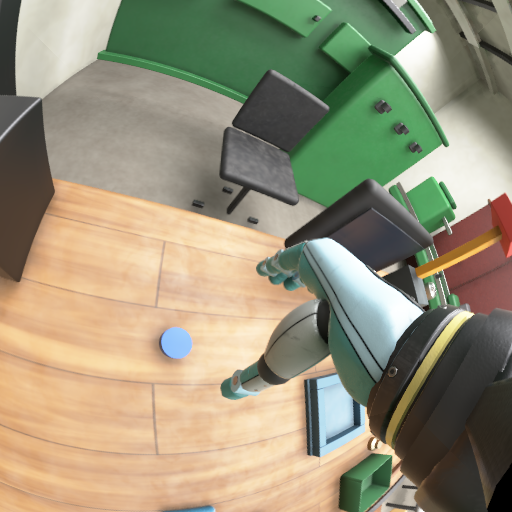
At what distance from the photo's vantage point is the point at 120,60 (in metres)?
1.08

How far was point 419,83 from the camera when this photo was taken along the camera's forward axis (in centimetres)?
268.7

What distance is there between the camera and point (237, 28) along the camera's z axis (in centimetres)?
106.5

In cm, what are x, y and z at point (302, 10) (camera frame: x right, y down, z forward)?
(33.3, -175.7, 85.3)

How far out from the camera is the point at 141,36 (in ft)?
3.20

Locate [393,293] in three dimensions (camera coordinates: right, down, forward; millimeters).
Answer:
(55, 15, 76)

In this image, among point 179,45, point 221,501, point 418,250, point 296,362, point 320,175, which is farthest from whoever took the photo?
point 320,175

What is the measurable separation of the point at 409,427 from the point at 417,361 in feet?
0.07

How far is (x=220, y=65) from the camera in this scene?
136.8 cm

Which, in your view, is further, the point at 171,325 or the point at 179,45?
the point at 179,45

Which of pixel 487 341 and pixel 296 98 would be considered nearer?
pixel 487 341

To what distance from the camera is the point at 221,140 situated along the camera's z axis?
1969mm

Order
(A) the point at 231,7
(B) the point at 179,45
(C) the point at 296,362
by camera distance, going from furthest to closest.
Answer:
(B) the point at 179,45, (A) the point at 231,7, (C) the point at 296,362

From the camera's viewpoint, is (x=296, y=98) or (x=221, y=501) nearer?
(x=221, y=501)

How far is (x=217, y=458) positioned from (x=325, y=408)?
251mm

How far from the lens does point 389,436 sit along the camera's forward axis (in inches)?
1.75

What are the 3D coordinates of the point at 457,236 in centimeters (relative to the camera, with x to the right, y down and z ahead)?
(336.4, -32.6, 261.6)

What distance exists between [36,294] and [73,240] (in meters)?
0.11

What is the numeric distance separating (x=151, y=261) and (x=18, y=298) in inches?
9.61

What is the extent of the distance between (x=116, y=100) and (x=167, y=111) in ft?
1.81

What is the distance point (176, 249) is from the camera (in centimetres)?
37.9

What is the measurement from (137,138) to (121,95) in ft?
2.52

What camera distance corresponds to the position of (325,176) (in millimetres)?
1979
